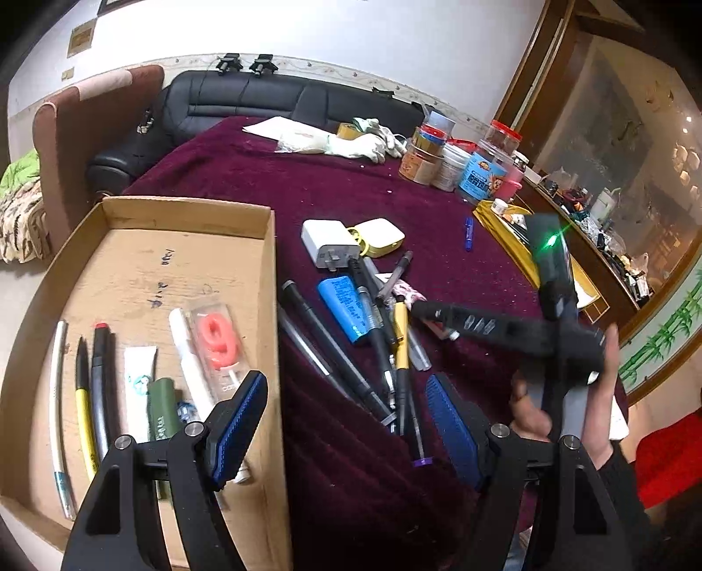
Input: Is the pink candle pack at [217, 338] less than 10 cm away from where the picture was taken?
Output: no
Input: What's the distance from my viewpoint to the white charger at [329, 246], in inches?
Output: 10.2 in
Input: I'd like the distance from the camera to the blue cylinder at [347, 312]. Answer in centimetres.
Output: 23.0 cm
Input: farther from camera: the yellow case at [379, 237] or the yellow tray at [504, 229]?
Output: the yellow tray
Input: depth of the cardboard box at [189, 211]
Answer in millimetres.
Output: 229 mm
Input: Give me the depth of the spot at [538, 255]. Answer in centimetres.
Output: 15.5 cm
